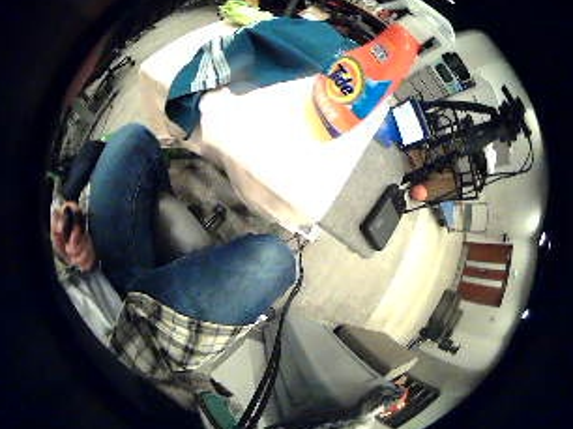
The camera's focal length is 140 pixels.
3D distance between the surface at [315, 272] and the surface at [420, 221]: 138.0 cm
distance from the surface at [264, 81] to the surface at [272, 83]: 1.5 cm
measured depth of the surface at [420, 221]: 118.3 cm
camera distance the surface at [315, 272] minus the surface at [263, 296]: 62.1 cm
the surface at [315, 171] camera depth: 22.1 cm
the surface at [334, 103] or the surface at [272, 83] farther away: the surface at [272, 83]
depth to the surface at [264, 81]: 18.9 cm
